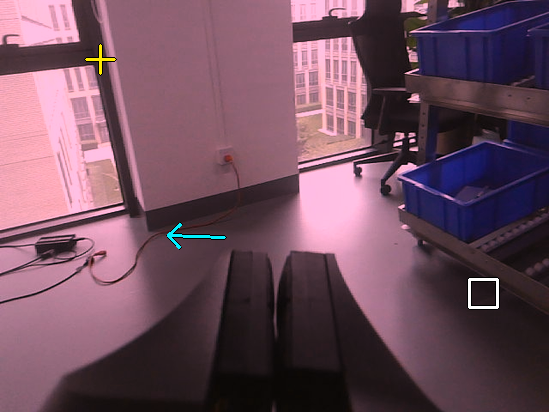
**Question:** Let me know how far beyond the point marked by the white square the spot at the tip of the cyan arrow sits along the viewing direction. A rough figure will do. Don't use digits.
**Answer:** Sixty centimetres

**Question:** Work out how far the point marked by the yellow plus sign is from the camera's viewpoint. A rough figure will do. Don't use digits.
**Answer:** Two hundred seven centimetres

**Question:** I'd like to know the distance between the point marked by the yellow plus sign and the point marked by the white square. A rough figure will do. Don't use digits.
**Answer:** One hundred ninety-three centimetres

